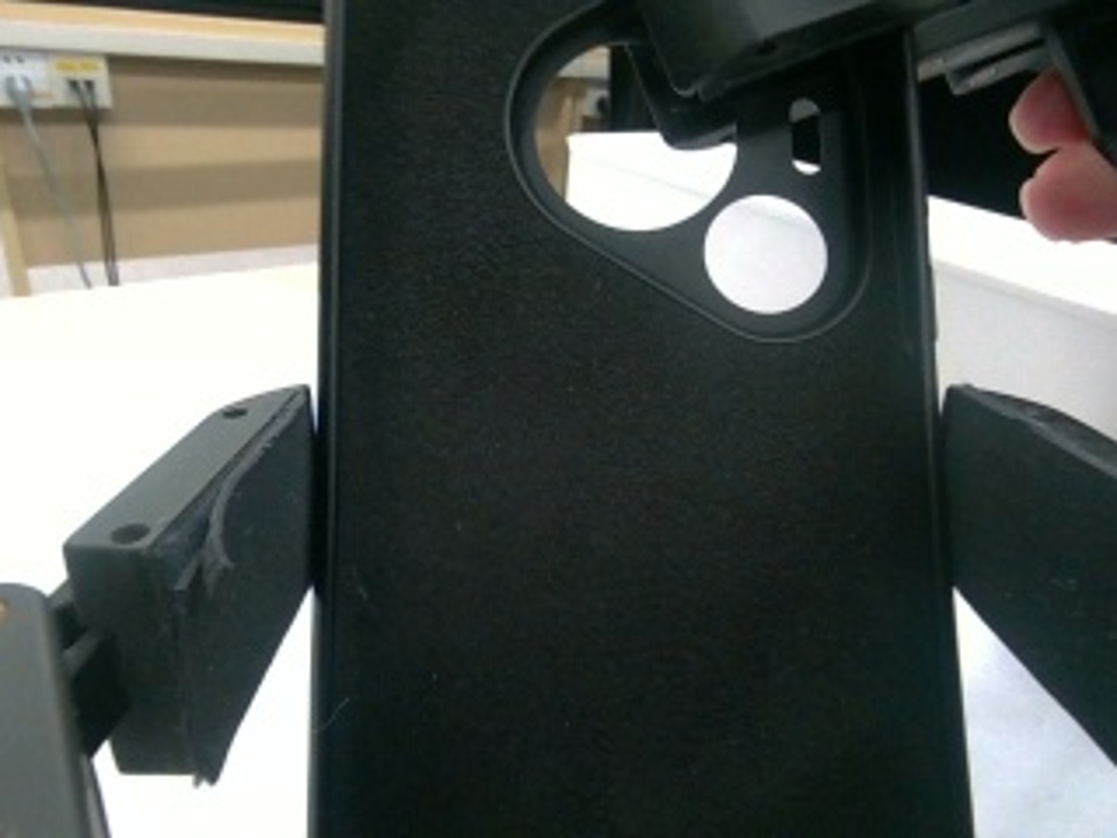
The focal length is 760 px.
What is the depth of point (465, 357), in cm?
9.3
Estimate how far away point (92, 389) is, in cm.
29.8
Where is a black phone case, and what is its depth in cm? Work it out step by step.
Location: (633, 647)
Edges: (322, 419), (933, 419)
Apparent span = 933 - 322 = 611 px
True span ≈ 7.4 cm
Depth = focal length * true span / apparent span = 760 * 7.4 / 611 = 9.2 cm
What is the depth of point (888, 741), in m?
0.087
